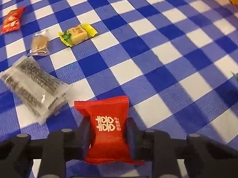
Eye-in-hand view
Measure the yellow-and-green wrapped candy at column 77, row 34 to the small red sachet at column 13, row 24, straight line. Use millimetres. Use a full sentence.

The segment joining the yellow-and-green wrapped candy at column 77, row 34 and the small red sachet at column 13, row 24 has a length of 107 mm.

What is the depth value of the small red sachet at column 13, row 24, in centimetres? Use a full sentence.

Looking through the camera, the small red sachet at column 13, row 24 is about 27.0 cm away.

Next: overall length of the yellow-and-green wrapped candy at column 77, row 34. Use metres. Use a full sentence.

Measured end to end, the yellow-and-green wrapped candy at column 77, row 34 is approximately 0.045 m.

